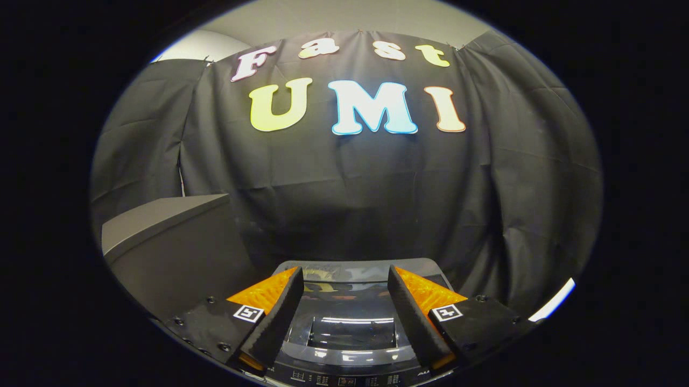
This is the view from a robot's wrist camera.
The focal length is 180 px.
1. How far back from the lens is the spot at pixel x=318, y=168? No need to be exact. Answer in a sentence.
It's roughly 663 millimetres from the lens.
2. I'd like to know the distance between the spot at pixel x=239, y=282 and the spot at pixel x=321, y=156. No need to be exact. Tell me briefly.
approx 562 millimetres
3. Estimate the real-world distance between the spot at pixel x=318, y=168 and the spot at pixel x=325, y=205. No need to be exact. Tell me briefly.
About 165 millimetres apart.
4. From where this photo was taken, how far away is the spot at pixel x=321, y=156? No need to be exact. Tell me briefly.
Roughly 656 millimetres.
5. The spot at pixel x=239, y=282 closer than the spot at pixel x=487, y=157? Return a boolean.
True
